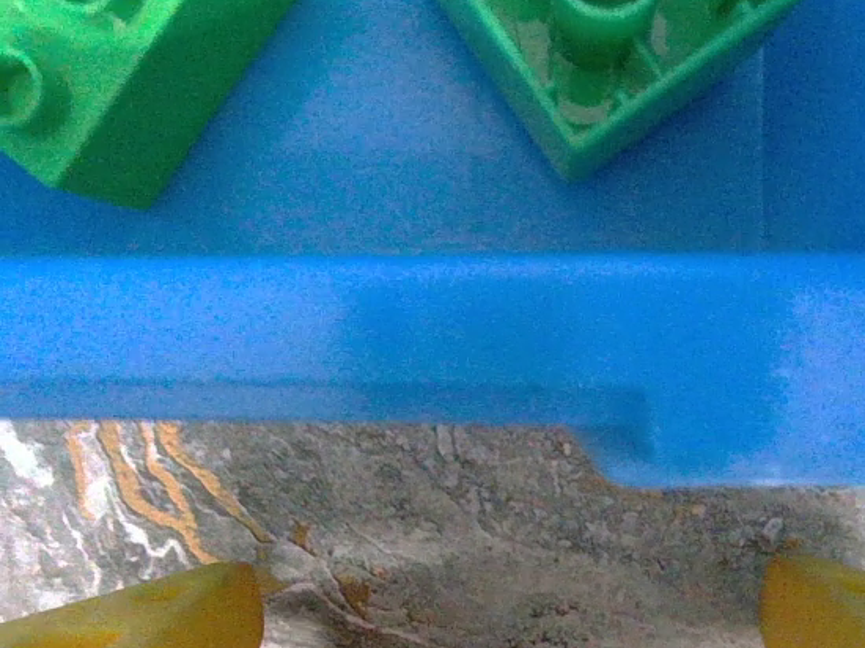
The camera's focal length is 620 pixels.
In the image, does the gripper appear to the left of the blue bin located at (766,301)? yes
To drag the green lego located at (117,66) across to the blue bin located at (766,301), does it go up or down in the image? down
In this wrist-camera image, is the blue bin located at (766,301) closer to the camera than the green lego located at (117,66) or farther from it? closer
